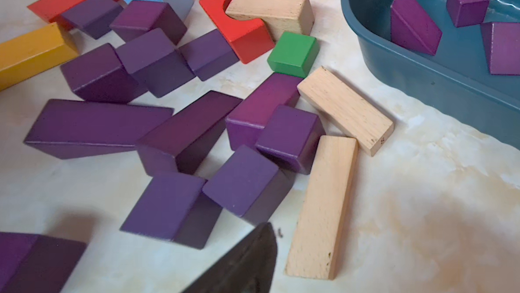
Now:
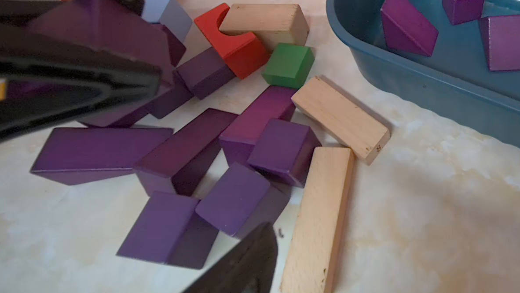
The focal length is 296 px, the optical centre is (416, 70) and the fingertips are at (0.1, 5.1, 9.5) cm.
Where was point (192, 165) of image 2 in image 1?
[194, 146]
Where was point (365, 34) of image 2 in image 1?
[374, 29]
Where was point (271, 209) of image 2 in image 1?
[278, 193]
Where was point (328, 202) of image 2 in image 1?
[333, 189]
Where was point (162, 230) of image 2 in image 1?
[168, 208]
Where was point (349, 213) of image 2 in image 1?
[353, 201]
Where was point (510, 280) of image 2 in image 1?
[504, 271]
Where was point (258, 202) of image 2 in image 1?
[266, 185]
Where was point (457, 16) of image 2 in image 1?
[461, 19]
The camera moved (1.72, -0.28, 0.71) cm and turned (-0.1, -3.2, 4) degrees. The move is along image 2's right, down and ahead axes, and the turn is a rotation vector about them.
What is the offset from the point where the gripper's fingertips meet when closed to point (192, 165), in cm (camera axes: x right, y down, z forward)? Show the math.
Match in image 1: (194, 146)
Lens distortion: small
Without the rotation = (194, 146) rotated by (0.1, 3.2, -4) degrees = (224, 157)
Disparity in x = 224 - 192 = 32 px
Pixels from centre = 224 - 416 = -192 px
Depth = (focal length · move right - pixels from centre · move ahead) / disparity = (296 · 1.72 - (-192) · 0.71) / 32 = (509.12 - (-136.32)) / 32 = 645.44 / 32 = 20.2 cm
Right of the camera ≈ -15.4 cm
Down from the camera ≈ 6.1 cm
From the fingertips = (right, down, depth) - fingertips = (-15.4, 6.1, 20.2) - (0.1, 5.1, 9.5) = (-15.5, 1.0, 10.7) cm
Between the fingers? no
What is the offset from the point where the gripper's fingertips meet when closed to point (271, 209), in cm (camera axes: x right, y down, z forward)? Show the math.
Match in image 1: (278, 193)
Lens distortion: small
Without the rotation = (278, 193) rotated by (0.1, 3.2, -4) degrees = (306, 198)
Disparity in x = 306 - 271 = 35 px
Pixels from centre = 306 - 416 = -110 px
Depth = (focal length · move right - pixels from centre · move ahead) / disparity = (296 · 1.72 - (-110) · 0.71) / 35 = (509.12 - (-78.1)) / 35 = 587.22 / 35 = 16.8 cm
Right of the camera ≈ -8.3 cm
Down from the camera ≈ 7.4 cm
From the fingertips = (right, down, depth) - fingertips = (-8.3, 7.4, 16.8) - (0.1, 5.1, 9.5) = (-8.4, 2.3, 7.3) cm
Between the fingers? no
